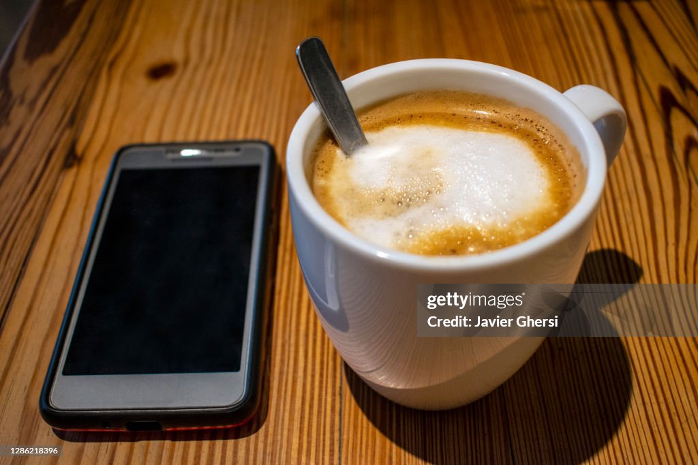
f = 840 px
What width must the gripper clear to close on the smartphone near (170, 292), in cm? 7.4 centimeters
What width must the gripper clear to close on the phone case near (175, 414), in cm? 7.4 centimeters
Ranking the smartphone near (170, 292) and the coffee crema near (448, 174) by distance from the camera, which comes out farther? the smartphone
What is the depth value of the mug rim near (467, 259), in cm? 22.5 centimeters
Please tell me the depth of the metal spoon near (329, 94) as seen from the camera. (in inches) 10.7 inches
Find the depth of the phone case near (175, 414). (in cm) 28.8 centimeters
